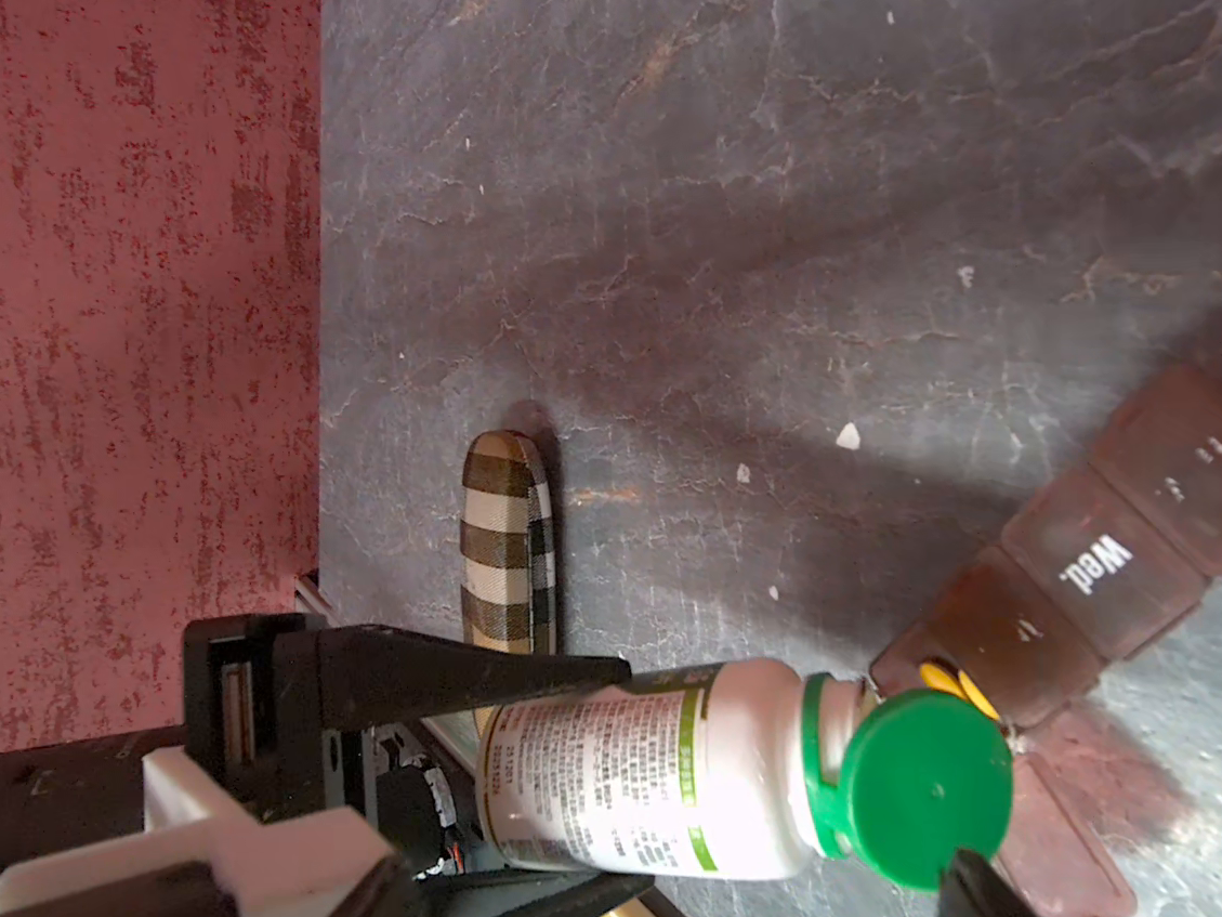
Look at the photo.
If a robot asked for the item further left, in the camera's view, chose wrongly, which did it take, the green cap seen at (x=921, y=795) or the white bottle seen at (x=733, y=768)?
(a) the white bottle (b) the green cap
b
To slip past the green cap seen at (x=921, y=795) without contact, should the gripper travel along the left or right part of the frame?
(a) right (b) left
b
